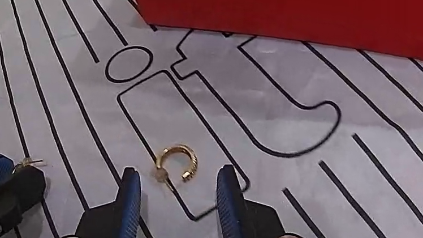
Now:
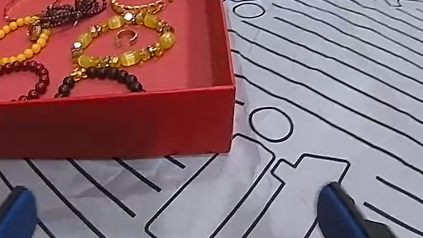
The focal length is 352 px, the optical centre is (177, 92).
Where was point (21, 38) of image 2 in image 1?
out of view
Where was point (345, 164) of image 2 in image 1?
out of view
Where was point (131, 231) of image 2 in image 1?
out of view
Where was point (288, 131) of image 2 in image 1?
out of view
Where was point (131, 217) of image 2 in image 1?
out of view
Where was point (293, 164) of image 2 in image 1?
out of view
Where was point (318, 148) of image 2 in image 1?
out of view
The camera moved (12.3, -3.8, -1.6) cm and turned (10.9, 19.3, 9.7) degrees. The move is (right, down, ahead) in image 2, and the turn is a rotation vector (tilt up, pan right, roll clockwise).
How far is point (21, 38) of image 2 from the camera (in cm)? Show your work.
Match in image 1: out of view, so can't triangulate
Estimated depth ~ 28.3 cm
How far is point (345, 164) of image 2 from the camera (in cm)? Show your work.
Match in image 1: out of view, so can't triangulate
Estimated depth ~ 17.5 cm
